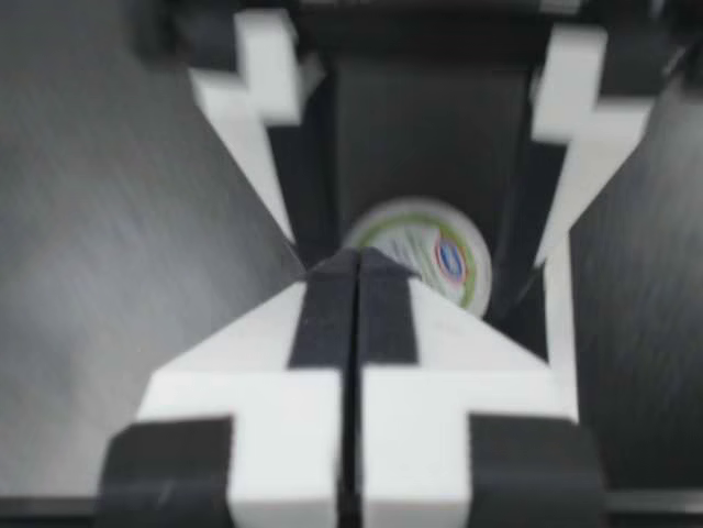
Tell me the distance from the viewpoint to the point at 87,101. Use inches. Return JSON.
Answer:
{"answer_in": 12.1}
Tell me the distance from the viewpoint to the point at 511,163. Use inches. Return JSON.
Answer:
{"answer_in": 10.8}
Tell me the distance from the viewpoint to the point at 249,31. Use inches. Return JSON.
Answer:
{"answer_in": 5.7}
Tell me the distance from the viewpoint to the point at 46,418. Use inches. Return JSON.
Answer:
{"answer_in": 10.3}
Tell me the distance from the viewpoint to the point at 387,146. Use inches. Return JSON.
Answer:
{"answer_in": 11.1}
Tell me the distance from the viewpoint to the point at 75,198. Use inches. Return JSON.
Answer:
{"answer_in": 11.5}
